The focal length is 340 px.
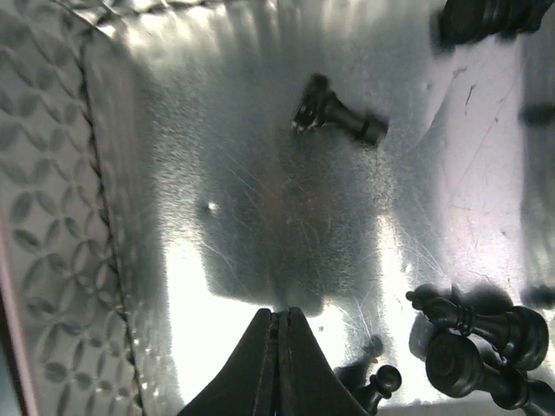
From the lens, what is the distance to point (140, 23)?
4.37 inches

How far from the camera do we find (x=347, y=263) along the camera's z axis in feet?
0.394

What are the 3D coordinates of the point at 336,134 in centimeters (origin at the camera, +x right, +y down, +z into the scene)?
(2.0, -2.4, 11.4)

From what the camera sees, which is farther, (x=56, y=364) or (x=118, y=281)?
(x=118, y=281)

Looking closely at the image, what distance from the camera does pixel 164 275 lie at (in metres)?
0.123

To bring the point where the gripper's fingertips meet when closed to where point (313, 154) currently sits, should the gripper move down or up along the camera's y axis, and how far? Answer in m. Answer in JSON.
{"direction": "up", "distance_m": 0.050}

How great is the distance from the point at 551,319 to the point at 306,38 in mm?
129

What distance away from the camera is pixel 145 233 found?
0.121m

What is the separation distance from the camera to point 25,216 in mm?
81

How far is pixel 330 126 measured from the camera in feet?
0.372

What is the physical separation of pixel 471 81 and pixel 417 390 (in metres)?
0.111

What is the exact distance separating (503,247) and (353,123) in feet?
0.223

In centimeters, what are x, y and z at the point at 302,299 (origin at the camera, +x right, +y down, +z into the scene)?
(0.9, 3.4, 12.2)

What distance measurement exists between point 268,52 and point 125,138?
0.057m

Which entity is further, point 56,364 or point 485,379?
point 485,379

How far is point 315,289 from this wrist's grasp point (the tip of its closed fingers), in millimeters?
29

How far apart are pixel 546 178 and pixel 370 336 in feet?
0.266

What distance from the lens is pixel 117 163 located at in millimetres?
118

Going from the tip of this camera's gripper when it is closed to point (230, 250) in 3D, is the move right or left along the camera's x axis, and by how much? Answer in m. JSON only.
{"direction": "left", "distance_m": 0.018}

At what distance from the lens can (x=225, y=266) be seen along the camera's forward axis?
0.122 meters

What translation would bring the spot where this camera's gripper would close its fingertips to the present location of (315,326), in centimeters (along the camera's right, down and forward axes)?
(1.2, 1.1, 2.8)

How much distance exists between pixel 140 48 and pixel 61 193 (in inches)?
2.13

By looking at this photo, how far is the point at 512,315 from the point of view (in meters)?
0.109

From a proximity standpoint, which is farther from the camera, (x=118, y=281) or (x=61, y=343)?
(x=118, y=281)

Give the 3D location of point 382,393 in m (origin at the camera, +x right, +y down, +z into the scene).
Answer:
(0.035, 0.062, 0.112)
